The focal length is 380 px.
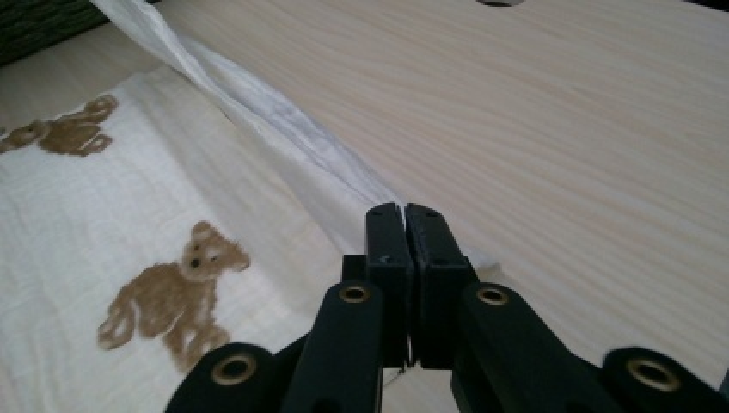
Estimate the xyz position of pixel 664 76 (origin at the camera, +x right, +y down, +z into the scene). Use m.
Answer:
(0.205, -0.088, 0.253)

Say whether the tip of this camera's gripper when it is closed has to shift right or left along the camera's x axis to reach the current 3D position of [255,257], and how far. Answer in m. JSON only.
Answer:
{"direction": "left", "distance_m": 0.065}

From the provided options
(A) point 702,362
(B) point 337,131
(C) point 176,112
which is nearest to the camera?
(A) point 702,362

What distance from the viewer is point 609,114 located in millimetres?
236

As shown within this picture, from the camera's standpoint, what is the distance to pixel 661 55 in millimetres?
266

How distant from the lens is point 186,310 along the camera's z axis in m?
0.18

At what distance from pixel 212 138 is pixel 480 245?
18.2 cm

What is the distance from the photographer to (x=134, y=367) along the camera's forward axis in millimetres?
164

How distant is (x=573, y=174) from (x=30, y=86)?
40.5 cm

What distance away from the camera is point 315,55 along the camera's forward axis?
0.29 metres

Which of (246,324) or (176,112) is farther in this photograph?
(176,112)

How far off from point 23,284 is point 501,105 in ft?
0.97

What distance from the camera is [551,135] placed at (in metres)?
0.23

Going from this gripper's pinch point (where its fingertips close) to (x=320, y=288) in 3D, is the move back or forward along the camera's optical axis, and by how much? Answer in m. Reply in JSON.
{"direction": "forward", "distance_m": 0.068}

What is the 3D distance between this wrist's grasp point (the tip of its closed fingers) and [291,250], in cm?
9.6

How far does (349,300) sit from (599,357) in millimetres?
138

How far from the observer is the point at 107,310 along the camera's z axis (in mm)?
181

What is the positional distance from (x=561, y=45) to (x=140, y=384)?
1.112 feet

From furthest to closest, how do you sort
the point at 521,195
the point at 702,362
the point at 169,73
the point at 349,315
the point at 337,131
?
the point at 169,73, the point at 337,131, the point at 521,195, the point at 702,362, the point at 349,315

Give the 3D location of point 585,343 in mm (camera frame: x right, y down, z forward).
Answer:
(94, 58, 158)

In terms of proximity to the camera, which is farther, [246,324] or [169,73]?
[169,73]

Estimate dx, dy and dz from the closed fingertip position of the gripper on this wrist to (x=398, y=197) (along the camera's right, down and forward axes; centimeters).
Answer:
(1.0, -1.2, 9.3)

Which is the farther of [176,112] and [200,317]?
[176,112]

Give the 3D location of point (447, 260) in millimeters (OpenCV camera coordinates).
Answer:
(17, 11, 75)

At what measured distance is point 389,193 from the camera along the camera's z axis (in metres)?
0.21

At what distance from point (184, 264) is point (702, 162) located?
11.36 inches

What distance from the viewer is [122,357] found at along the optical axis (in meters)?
0.17
